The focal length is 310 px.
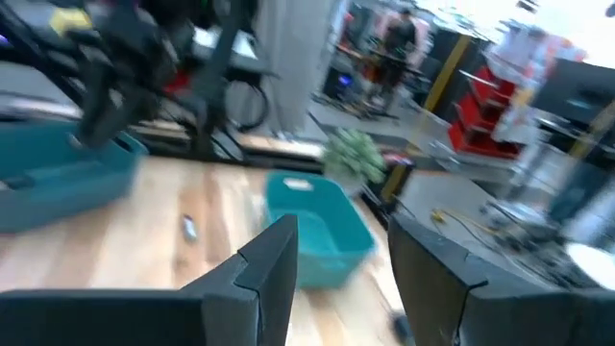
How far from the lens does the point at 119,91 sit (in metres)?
0.334

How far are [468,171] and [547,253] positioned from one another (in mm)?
1416

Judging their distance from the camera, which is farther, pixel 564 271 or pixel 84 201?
pixel 564 271

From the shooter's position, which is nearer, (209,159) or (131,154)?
(131,154)

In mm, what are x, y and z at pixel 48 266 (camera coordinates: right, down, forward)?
(-308, 108, 361)

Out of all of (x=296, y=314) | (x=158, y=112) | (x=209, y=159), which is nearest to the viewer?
(x=158, y=112)

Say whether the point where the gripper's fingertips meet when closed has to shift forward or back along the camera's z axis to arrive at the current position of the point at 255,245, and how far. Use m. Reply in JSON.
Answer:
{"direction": "back", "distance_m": 0.030}

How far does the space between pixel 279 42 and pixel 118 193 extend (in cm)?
190.0

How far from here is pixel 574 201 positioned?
262.1 cm

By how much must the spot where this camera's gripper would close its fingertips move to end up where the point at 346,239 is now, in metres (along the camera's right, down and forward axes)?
(0.047, 0.091, 0.414)

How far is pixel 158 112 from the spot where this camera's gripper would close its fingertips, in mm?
326

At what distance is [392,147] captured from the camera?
154.18 inches

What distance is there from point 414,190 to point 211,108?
272.3 centimetres

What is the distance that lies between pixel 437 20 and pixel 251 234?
4826mm

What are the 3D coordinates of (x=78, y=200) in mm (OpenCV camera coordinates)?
(-321, 35, 424)

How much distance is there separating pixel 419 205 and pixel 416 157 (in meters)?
1.270

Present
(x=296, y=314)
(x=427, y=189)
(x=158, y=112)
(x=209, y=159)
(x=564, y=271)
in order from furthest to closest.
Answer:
(x=427, y=189) > (x=564, y=271) > (x=209, y=159) > (x=296, y=314) > (x=158, y=112)

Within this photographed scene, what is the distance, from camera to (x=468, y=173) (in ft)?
12.770

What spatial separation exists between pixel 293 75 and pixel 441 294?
240.2 cm

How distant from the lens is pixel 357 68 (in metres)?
4.821

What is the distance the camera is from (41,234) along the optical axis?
39.4cm

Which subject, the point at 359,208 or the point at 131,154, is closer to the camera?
the point at 131,154

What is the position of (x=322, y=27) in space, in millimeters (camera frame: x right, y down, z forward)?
(75, -1066, 2250)

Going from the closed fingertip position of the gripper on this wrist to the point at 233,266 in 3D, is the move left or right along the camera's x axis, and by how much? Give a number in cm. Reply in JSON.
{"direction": "left", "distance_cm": 2.8}

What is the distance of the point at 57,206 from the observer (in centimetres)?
40.2

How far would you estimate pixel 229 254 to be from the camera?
46.4cm

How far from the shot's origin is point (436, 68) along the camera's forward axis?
179.12 inches
